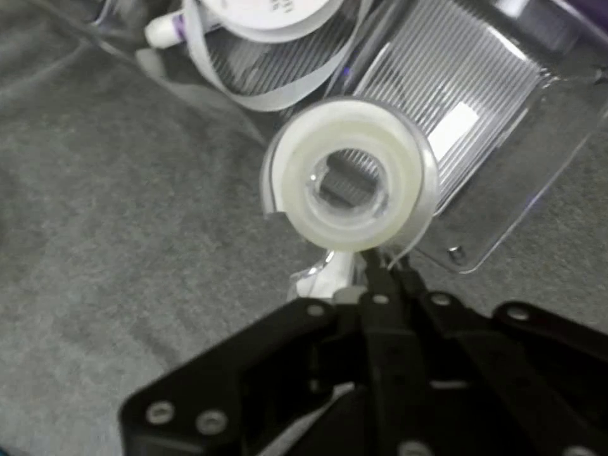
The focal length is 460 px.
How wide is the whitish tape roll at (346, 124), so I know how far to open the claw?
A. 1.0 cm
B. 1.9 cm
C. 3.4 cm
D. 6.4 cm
D. 6.4 cm
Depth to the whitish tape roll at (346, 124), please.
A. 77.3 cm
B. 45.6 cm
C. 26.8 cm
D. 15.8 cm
D. 15.8 cm
